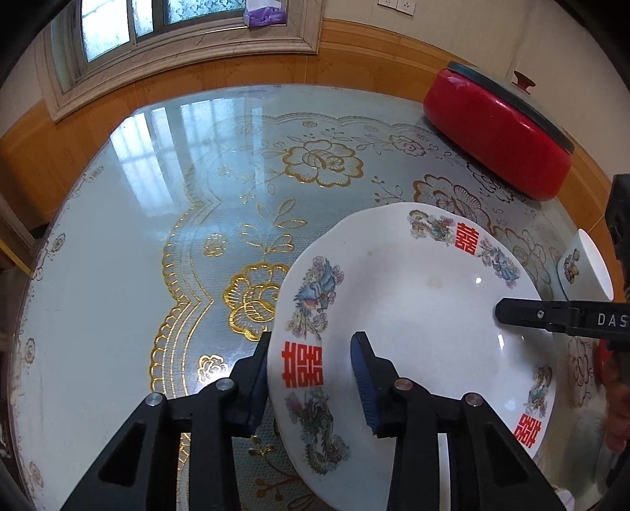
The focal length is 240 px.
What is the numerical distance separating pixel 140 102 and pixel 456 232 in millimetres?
1263

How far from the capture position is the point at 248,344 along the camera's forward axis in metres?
0.134

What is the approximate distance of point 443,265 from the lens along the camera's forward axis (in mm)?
156

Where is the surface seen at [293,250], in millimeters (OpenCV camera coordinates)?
(-14, -16, 169)

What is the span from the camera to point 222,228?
17.3 centimetres

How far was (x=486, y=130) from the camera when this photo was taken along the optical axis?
0.235m

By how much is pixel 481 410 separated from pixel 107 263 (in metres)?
0.251

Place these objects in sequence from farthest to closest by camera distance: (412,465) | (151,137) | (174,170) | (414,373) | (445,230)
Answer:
(151,137) → (174,170) → (445,230) → (414,373) → (412,465)

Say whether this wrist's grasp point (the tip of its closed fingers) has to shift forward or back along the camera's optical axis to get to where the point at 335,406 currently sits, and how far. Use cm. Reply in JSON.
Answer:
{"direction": "back", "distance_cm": 3.0}

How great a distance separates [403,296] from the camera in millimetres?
152

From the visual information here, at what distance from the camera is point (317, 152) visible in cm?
23.9

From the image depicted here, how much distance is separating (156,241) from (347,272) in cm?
14.8

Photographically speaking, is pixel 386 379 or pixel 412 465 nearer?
pixel 412 465

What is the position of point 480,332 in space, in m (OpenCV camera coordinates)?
(0.124, 0.043, 0.146)

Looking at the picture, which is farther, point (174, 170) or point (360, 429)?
point (174, 170)

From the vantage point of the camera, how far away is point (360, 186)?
21.5cm

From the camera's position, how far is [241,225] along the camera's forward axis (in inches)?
6.95

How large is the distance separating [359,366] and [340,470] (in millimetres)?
50

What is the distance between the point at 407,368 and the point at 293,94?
0.447 m

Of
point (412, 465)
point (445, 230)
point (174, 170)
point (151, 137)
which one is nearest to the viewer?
point (412, 465)

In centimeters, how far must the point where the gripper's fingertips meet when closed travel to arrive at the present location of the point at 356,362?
3.2

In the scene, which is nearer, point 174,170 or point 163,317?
point 163,317

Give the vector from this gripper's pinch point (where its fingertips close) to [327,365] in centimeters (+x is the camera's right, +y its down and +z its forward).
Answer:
(0.7, 0.9, -2.1)

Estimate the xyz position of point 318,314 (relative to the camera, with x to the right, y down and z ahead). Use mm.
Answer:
(2, 20, 116)

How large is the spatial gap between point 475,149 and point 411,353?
0.326 meters

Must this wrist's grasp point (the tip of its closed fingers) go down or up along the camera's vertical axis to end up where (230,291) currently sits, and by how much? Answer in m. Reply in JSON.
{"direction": "up", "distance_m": 0.024}

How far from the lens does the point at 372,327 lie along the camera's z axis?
140 millimetres
